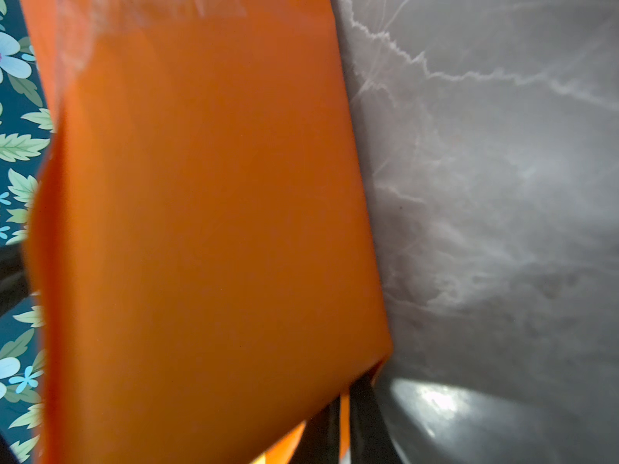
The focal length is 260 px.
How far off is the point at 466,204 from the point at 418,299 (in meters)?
0.030

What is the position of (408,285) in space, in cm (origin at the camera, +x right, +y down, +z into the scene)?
(3.2, 1.6, 8.1)

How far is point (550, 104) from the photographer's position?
5.4 cm

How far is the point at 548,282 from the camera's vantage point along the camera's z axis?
0.177 feet

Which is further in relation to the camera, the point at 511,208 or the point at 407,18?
the point at 407,18

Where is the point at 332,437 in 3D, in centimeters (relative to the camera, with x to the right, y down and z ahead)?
(0.7, 5.1, 6.9)

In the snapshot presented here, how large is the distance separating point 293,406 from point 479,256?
0.060 m

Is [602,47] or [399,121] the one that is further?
[399,121]

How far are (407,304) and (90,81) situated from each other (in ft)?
0.311

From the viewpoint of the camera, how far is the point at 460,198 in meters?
0.069

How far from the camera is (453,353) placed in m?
0.070

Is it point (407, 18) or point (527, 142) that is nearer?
point (527, 142)

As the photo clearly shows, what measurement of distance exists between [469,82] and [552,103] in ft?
0.068

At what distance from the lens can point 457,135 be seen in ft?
0.227

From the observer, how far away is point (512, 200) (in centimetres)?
5.9

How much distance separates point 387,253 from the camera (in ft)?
0.285

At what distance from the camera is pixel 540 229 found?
5.5 cm
